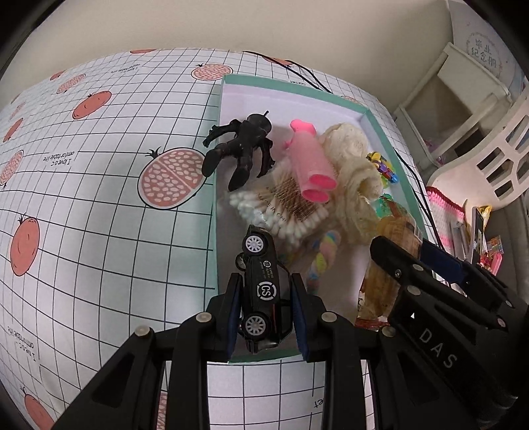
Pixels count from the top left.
Q: Planning a pinch grasp on the black toy car @ [267, 312]: how wide is it? Reply in plain English.
A: Looks like 2.5 cm.
